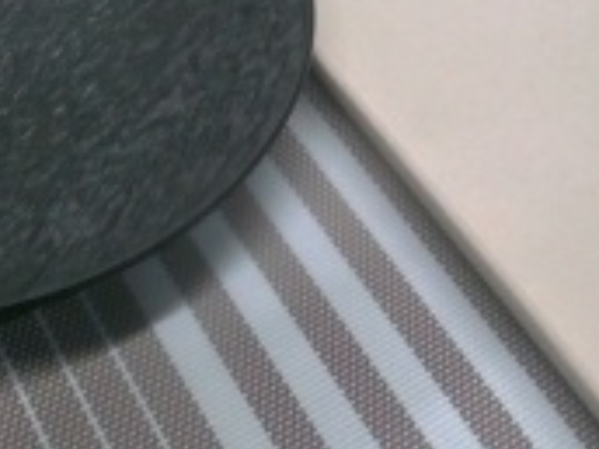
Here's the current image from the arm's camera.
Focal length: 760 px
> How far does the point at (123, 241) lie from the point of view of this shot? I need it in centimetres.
18.4cm
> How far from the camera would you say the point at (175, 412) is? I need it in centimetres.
18.6cm
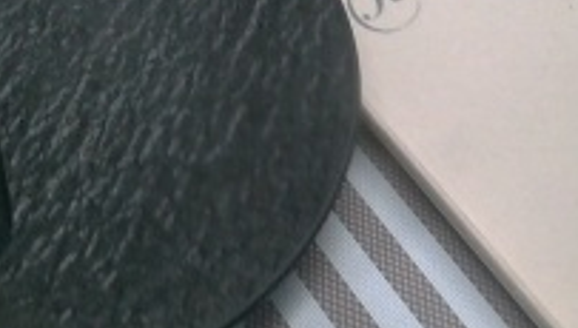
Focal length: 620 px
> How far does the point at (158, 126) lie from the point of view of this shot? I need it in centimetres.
19.3cm
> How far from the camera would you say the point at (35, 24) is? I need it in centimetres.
21.0cm
